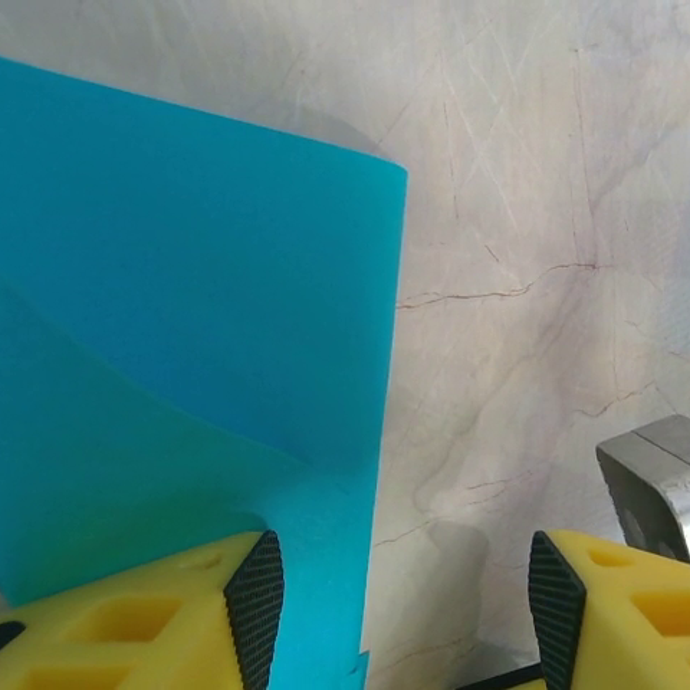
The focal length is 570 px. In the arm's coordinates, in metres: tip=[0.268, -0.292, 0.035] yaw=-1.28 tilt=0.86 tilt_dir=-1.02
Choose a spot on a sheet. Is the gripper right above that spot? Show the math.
Sheet: at (164, 331)
Where the gripper would land: (331, 521)
Offset right in the picture ≈ -0.028 m
Offset up in the picture ≈ 0.041 m
Picture right, in the arm's axes = (cos(yaw), sin(yaw)) = (cos(-1.28), sin(-1.28)) = (0.287, -0.958)
Picture up, in the arm's axes = (-sin(yaw), cos(yaw)) = (0.958, 0.287)
Move = offset right × picture right + offset up × picture up = -0.028 × (0.287, -0.958) + 0.041 × (0.958, 0.287) = (0.031, 0.039) m
New position = tip + move = (0.268, -0.292) + (0.031, 0.039) = (0.299, -0.253) m
Distance to move = √(0.031² + 0.039²) = 0.050 m
Lined up (within 0.02 m)? 0.050 ≥ 0.02, so no
